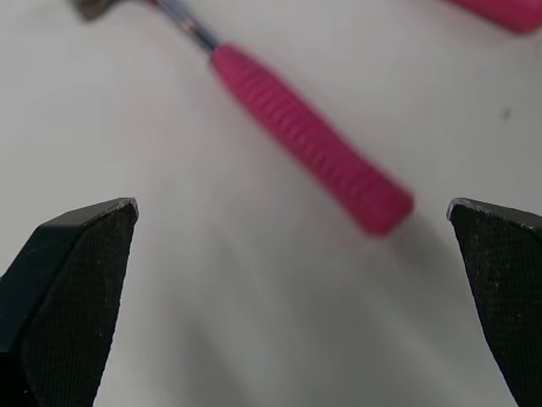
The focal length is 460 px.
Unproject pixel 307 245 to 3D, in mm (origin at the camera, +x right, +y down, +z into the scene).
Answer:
(13, 15, 169)

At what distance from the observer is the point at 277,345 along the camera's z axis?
15.2 centimetres

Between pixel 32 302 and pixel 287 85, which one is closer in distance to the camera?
pixel 32 302

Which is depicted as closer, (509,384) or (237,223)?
(509,384)

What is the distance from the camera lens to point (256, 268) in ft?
0.538

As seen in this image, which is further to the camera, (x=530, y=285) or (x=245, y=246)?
(x=245, y=246)

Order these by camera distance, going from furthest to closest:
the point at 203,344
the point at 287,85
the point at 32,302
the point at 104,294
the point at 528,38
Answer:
1. the point at 528,38
2. the point at 287,85
3. the point at 203,344
4. the point at 104,294
5. the point at 32,302

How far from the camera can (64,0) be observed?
0.218 metres

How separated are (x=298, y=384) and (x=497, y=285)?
79mm

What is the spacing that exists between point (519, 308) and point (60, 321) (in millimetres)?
72

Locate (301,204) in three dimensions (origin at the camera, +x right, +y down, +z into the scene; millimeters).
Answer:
(11, 0, 176)

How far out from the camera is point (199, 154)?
0.184m

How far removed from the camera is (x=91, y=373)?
75 millimetres

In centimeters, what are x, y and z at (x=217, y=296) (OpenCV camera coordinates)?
(-1.8, 3.1, 15.8)

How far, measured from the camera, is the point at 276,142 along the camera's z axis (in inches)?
7.27

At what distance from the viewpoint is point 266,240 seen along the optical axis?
0.169m

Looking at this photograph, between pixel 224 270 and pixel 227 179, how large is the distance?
0.122 ft

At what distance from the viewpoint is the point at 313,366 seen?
0.486 ft

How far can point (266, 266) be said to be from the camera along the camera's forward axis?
0.165 m

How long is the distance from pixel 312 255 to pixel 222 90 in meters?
0.081

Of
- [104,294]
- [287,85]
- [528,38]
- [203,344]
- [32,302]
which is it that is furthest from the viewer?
[528,38]

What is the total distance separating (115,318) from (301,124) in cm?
11.0
